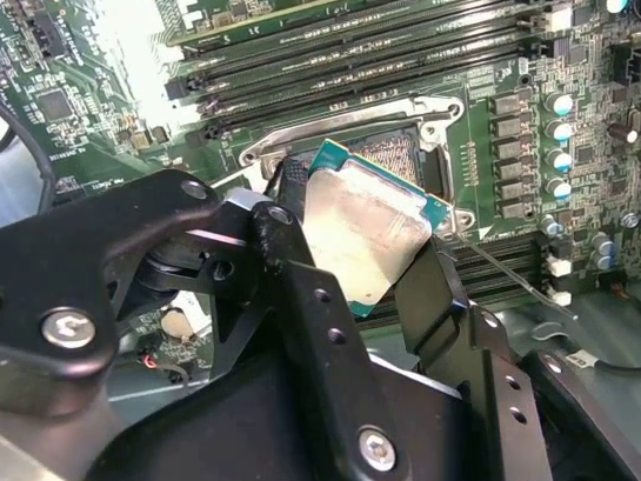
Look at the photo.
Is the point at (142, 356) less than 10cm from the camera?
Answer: No.
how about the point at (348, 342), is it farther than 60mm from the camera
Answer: Yes.
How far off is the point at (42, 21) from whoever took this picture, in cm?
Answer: It's roughly 18.9cm from the lens.
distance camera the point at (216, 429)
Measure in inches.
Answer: The depth is 2.4in.
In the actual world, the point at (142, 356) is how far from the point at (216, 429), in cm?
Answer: roughly 21.1cm
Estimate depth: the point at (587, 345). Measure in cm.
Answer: About 22.7cm from the camera.
